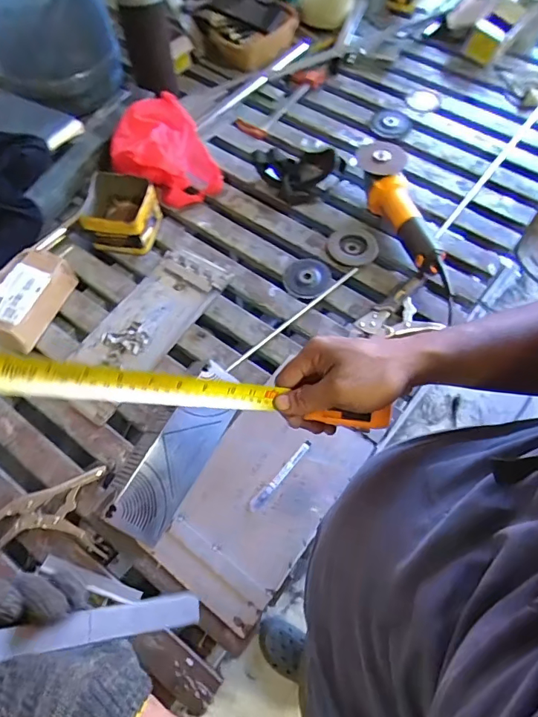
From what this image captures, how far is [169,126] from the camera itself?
0.943 m

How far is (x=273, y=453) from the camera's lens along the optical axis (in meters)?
0.722

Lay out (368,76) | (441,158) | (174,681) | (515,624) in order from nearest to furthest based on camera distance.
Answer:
(515,624)
(174,681)
(441,158)
(368,76)

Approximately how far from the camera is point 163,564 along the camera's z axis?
2.179ft

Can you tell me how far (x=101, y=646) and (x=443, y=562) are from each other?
258 millimetres

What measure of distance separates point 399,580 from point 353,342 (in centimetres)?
19.9

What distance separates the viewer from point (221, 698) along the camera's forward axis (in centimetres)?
128.9

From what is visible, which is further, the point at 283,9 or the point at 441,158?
the point at 283,9

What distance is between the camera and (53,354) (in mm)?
804

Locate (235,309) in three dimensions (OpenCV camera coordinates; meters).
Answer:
(-0.060, -0.089, 0.857)

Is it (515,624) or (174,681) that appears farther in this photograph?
(174,681)

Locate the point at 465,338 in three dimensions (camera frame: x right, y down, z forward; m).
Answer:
(0.177, -0.018, 0.428)

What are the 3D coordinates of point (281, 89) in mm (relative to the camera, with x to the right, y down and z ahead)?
(28, -616, 1083)

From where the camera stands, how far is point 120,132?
3.073 ft

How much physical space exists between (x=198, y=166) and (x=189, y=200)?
0.082 m

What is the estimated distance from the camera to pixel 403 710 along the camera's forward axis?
33.6 centimetres

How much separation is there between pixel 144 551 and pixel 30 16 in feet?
3.203

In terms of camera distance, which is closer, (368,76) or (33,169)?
(33,169)

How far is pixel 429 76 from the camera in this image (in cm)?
106.7

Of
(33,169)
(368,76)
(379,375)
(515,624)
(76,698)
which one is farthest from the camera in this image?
(368,76)

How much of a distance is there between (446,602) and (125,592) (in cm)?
47.8

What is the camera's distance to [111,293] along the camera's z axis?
88.4 centimetres

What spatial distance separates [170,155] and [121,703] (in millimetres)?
885
